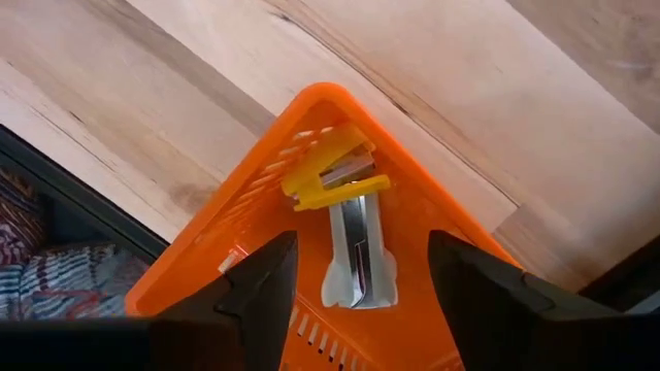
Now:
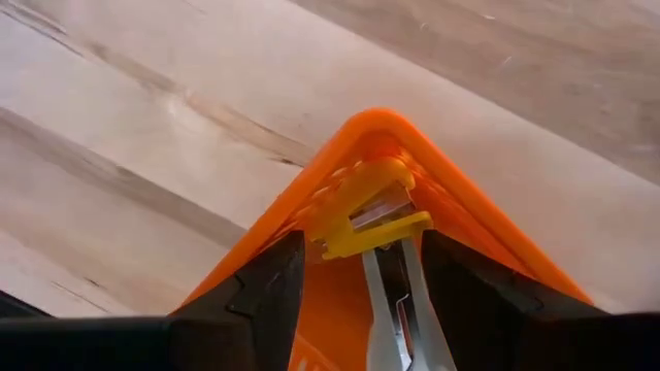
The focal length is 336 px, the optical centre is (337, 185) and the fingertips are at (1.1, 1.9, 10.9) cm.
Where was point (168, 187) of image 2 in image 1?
[164, 27]
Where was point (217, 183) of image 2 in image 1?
[211, 28]
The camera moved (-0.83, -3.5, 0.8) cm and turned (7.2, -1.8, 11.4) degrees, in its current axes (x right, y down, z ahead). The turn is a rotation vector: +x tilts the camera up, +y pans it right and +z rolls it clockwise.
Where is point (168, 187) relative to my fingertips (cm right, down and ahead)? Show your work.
Match in image 1: (164, 27)
Lens distortion: small
With the camera's turn undone = (164, 27) rotated by (-7.2, 1.8, -11.4) degrees = (162, 111)
Disparity in y = 111 - 187 = -76 px
Pixels from centre = 111 - 185 = -74 px
Depth = (focal length * move down - pixels from centre * move ahead) / disparity = (336 * (-3.5) - (-74) * 0.8) / (-76) = (-1176 - (-59.2)) / (-76) = -1116.8 / (-76) = 14.7 cm
Right of the camera = (x - centre x) * depth / focal length = (168 - 337) * 14.7 / 336 = -7.4 cm
Down from the camera = (y - centre y) * depth / focal length = (187 - 185) * 14.7 / 336 = 0.1 cm
Offset = (right, down, depth) - fingertips = (-7.4, 0.1, 14.7) - (1.1, 1.9, 10.9) = (-8.5, -1.8, 3.8) cm
Is that point where the fingertips would close? no
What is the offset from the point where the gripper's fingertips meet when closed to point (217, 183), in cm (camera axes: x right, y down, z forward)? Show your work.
Match in image 1: (211, 28)
Lens distortion: small
With the camera's turn undone = (211, 28) rotated by (-7.2, 1.8, -11.4) degrees = (205, 103)
Disparity in y = 103 - 183 = -80 px
Pixels from centre = 103 - 185 = -82 px
Depth = (focal length * move down - pixels from centre * move ahead) / disparity = (336 * (-3.5) - (-82) * 0.8) / (-80) = (-1176 - (-65.6)) / (-80) = -1110.4 / (-80) = 13.9 cm
Right of the camera = (x - centre x) * depth / focal length = (217 - 337) * 13.9 / 336 = -5.0 cm
Down from the camera = (y - centre y) * depth / focal length = (183 - 185) * 13.9 / 336 = -0.1 cm
Offset = (right, down, depth) - fingertips = (-5.0, -0.1, 13.9) - (1.1, 1.9, 10.9) = (-6.1, -2.0, 3.0) cm
Is that point where the fingertips would close? no
